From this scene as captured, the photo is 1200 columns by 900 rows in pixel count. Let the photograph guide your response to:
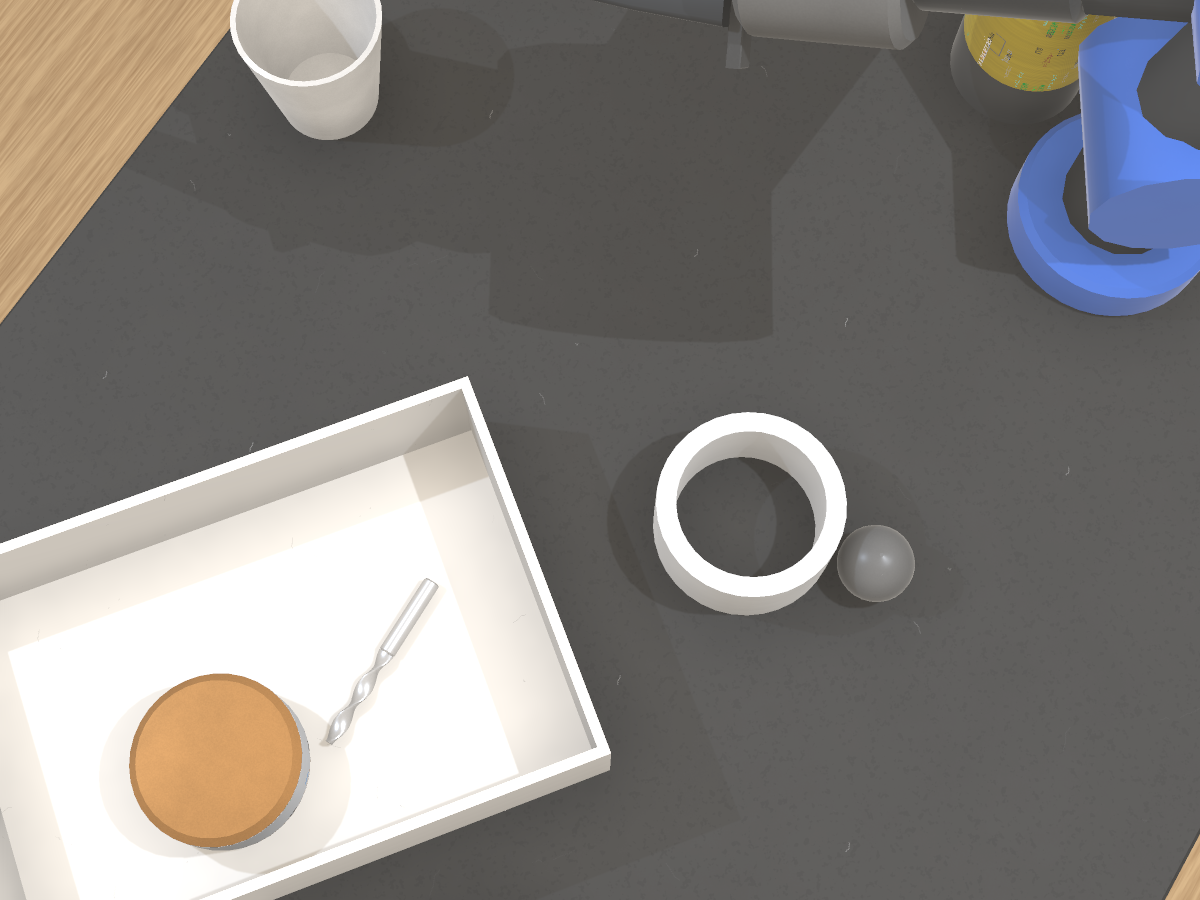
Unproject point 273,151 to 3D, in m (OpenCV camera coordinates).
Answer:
(-0.184, -0.169, 1.004)

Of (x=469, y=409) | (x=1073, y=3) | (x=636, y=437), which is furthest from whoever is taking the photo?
(x=636, y=437)

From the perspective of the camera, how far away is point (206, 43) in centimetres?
192.6

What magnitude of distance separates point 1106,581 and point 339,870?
1.387ft

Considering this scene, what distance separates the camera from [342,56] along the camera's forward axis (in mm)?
1016

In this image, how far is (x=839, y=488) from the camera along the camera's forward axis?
2.953 ft

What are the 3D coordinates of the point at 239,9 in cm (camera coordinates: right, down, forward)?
(-19.0, -23.2, 93.5)

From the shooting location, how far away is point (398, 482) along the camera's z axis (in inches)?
37.29

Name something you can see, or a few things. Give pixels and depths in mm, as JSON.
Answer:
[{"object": "can", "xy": [219, 762], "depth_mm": 871}]

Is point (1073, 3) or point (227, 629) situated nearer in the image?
point (1073, 3)

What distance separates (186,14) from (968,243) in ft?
3.957

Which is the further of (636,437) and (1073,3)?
(636,437)

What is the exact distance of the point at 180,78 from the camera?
191.5cm

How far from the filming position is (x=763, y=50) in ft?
3.354

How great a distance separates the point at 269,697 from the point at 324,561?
8.6 centimetres

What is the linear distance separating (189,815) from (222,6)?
128.0 cm

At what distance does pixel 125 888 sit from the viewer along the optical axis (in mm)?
889

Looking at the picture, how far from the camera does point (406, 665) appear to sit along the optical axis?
92.0 centimetres
